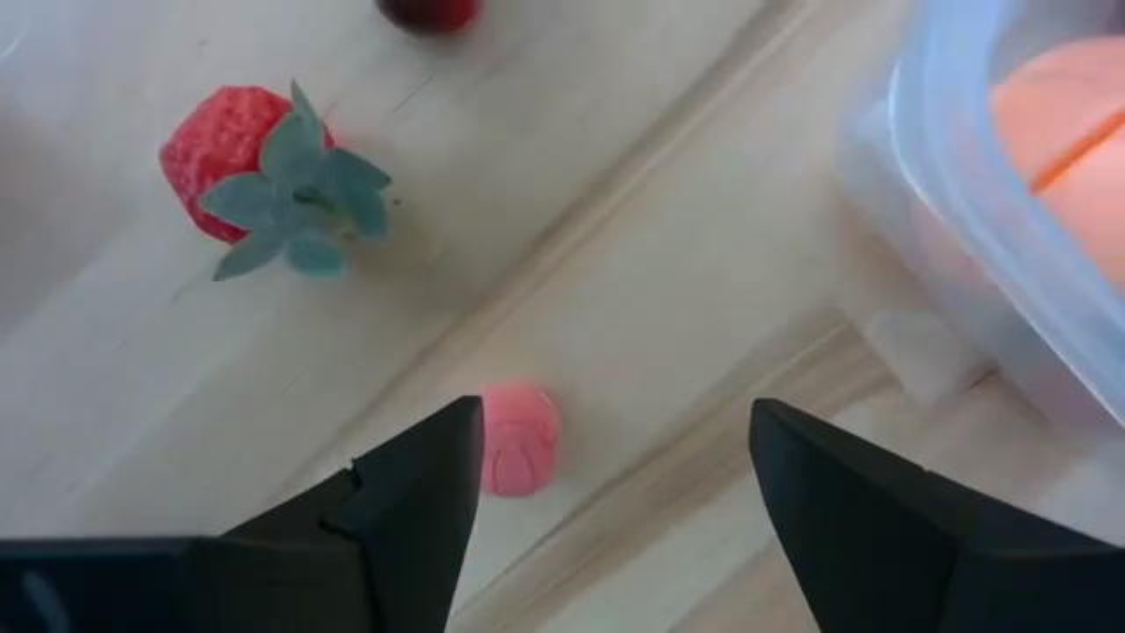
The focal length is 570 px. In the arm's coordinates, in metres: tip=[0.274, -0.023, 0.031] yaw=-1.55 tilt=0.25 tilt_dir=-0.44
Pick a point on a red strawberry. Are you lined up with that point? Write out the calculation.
Red strawberry: pixel (208, 152)
Where the gripper would land: (592, 383)
Offset right in the picture ≈ -0.075 m
Offset up in the picture ≈ 0.052 m
Picture right, in the arm's axes = (cos(yaw), sin(yaw)) = (cos(-1.55), sin(-1.55)) = (0.021, -1.000)
Picture up, in the arm's axes = (-sin(yaw), cos(yaw)) = (1.000, 0.021)
Move = offset right × picture right + offset up × picture up = -0.075 × (0.021, -1.000) + 0.052 × (1.000, 0.021) = (0.050, 0.076) m
Goal = tip + move = (0.274, -0.023) + (0.050, 0.076) = (0.324, 0.053) m
Length of the move = √(0.050² + 0.076²) = 0.091 m
Lined up (within 0.02 m)? 0.091 ≥ 0.02, so no
